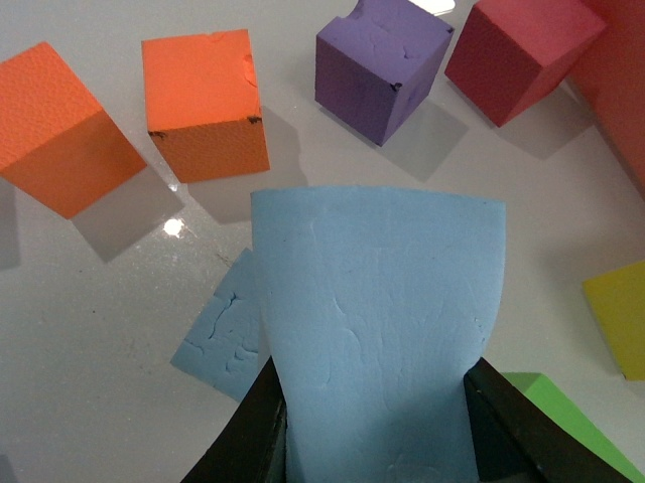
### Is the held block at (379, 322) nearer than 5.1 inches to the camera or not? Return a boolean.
True

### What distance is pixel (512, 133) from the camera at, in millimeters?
Seen from the camera, pixel (512, 133) lies at a depth of 288 millimeters.

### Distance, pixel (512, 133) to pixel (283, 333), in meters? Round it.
Pixel (512, 133) and pixel (283, 333) are 0.27 meters apart.

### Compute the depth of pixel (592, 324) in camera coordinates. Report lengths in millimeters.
The distance between the lens and pixel (592, 324) is 245 millimeters.

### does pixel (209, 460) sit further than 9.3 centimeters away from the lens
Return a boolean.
False

